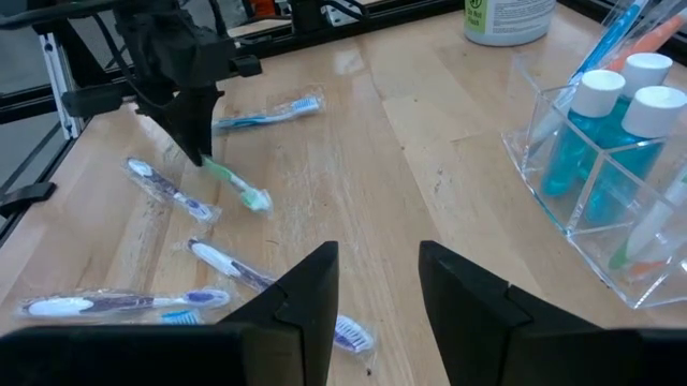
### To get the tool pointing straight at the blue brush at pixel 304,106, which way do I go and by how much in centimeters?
5.9 left, 0.9 up

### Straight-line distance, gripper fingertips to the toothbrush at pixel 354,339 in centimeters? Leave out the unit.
12.2

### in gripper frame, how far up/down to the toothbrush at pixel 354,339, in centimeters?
10.0 down

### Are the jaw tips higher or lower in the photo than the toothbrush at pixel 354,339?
higher

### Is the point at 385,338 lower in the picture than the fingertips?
yes

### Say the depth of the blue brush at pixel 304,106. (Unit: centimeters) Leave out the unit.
41.2

